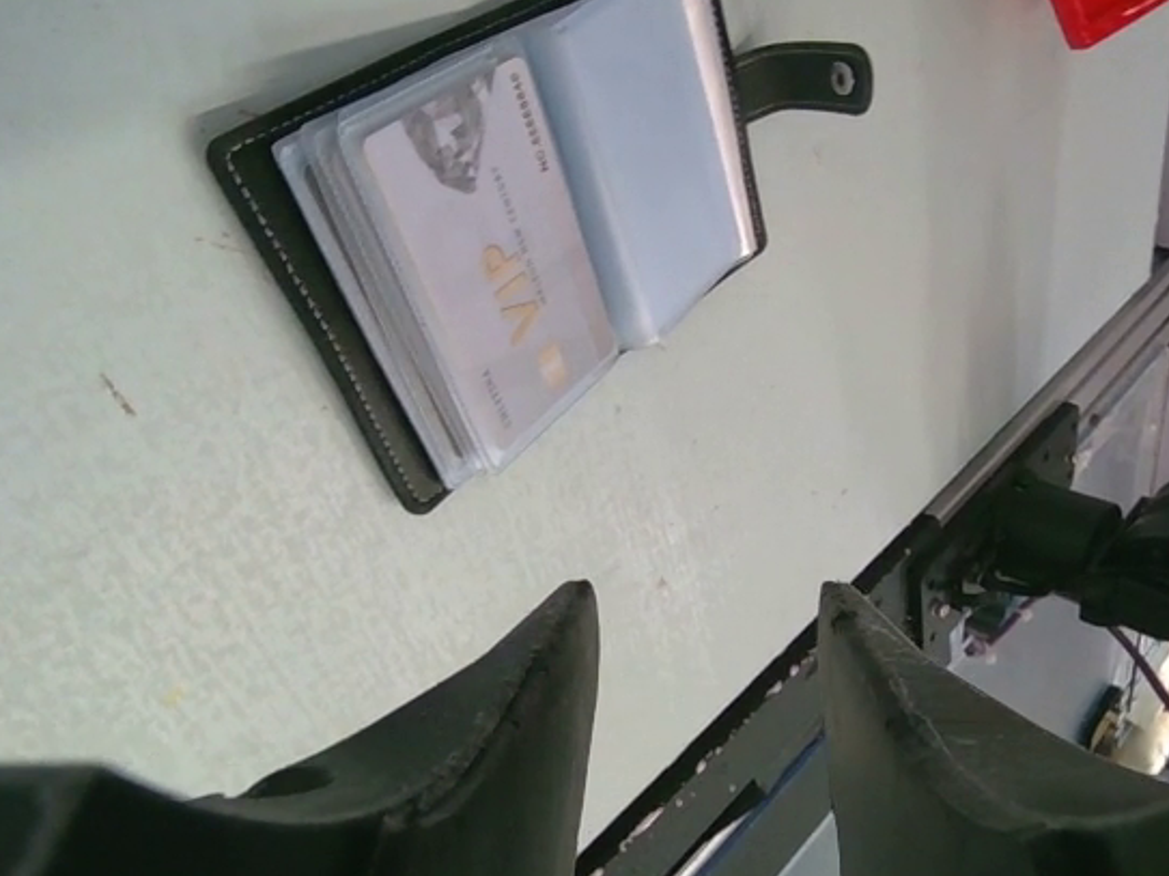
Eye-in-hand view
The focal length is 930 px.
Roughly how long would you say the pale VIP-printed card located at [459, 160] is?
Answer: I'd say 9cm.
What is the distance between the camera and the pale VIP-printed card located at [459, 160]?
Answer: Looks like 22cm.
